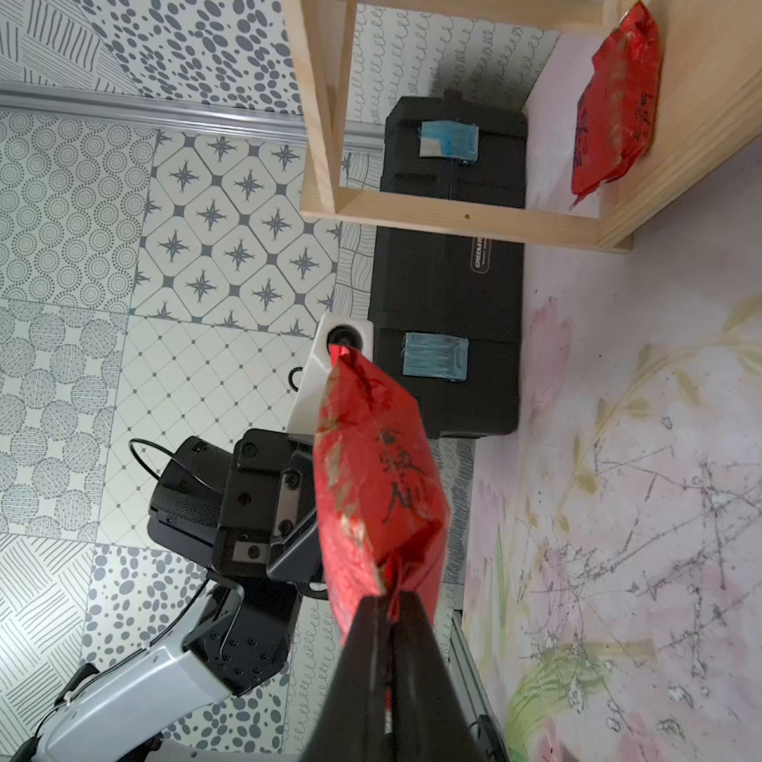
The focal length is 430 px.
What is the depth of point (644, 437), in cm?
26.2
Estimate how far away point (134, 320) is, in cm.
71.1
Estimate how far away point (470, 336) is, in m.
0.485
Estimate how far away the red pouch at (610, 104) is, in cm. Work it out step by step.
Real size ≈ 4.9 cm
Edges: (578, 100), (655, 110)
Size in the image = √((655 − 578)² + (110 − 100)²) = 78 px
Distance from the camera = focal length × real size / size in the image = 430 × 4.9 / 78 = 27.0 cm
